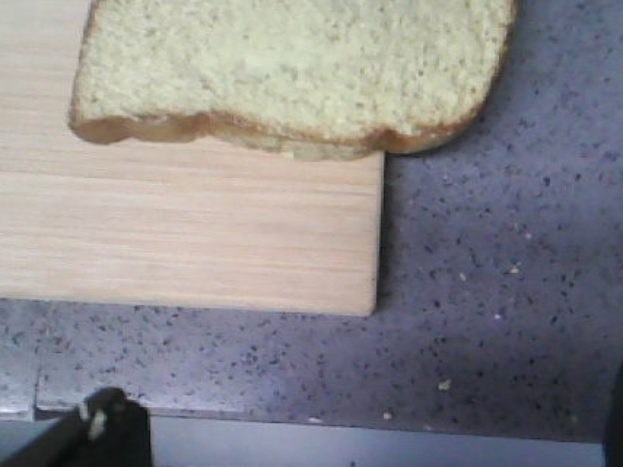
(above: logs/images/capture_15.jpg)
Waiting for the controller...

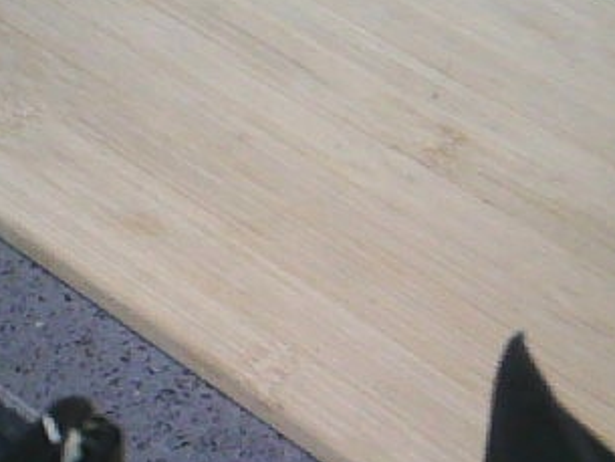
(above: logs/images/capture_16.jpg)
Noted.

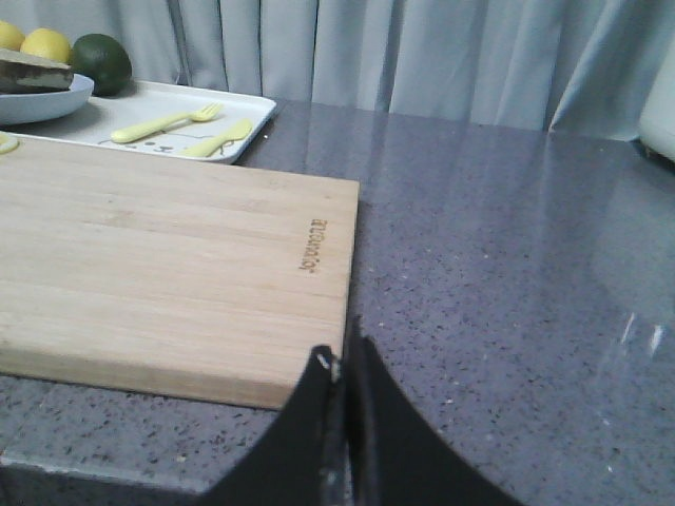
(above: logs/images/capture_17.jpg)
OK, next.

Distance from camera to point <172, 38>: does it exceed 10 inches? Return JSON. {"value": true}
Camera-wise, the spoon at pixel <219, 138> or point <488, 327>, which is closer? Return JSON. {"value": "point <488, 327>"}
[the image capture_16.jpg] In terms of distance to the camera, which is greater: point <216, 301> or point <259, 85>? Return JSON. {"value": "point <259, 85>"}
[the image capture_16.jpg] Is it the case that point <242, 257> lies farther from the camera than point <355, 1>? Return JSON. {"value": false}
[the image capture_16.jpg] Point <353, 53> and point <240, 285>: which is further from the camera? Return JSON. {"value": "point <353, 53>"}
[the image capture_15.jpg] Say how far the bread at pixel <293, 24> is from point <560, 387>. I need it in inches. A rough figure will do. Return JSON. {"value_in": 6}
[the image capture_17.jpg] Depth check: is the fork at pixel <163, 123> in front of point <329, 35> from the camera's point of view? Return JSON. {"value": true}
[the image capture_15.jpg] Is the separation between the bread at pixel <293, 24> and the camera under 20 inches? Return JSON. {"value": true}
